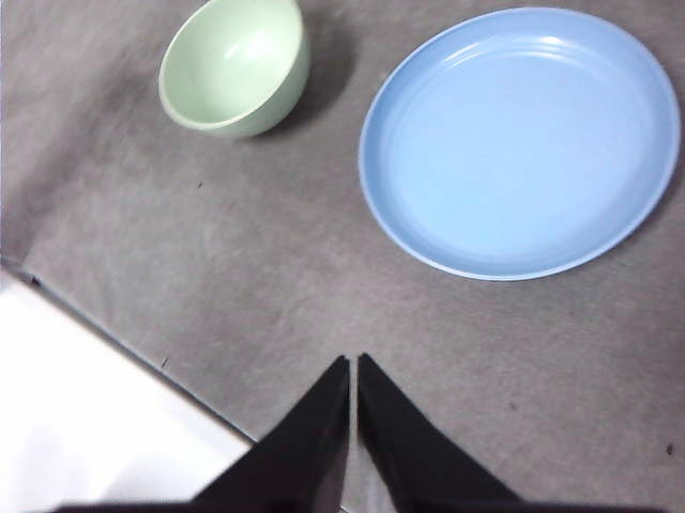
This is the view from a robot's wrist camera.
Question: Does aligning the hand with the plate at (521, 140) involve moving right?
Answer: Yes

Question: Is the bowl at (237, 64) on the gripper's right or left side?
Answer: Left, I think.

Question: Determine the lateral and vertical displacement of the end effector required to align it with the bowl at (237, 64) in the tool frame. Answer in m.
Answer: The gripper should go 0.106 m left and 0.074 m up.

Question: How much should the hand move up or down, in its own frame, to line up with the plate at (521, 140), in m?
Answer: You'd move 0.024 m up.

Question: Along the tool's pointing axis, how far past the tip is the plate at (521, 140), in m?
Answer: 0.242 m or so.

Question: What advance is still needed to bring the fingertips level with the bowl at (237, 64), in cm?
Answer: About 38.1 cm.

